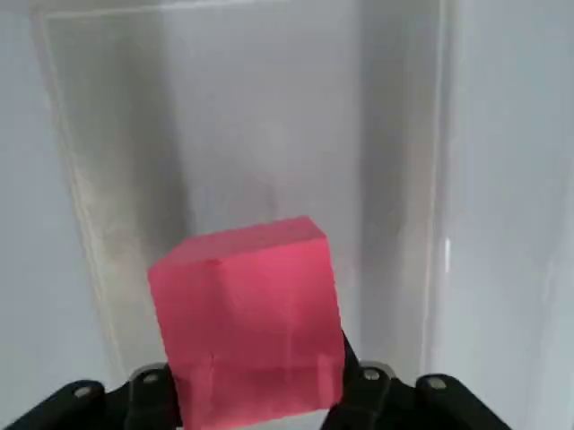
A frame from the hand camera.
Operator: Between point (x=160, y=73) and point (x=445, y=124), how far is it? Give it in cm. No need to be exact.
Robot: Just about 15 cm.
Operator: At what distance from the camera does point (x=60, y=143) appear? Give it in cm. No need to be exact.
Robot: Roughly 20 cm from the viewpoint.
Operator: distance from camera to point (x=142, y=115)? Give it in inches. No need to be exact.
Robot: It's roughly 7 in from the lens.
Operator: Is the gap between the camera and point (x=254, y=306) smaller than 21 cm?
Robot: yes
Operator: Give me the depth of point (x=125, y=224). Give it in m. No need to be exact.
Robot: I'd say 0.21 m.
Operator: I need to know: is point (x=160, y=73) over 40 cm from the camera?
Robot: no
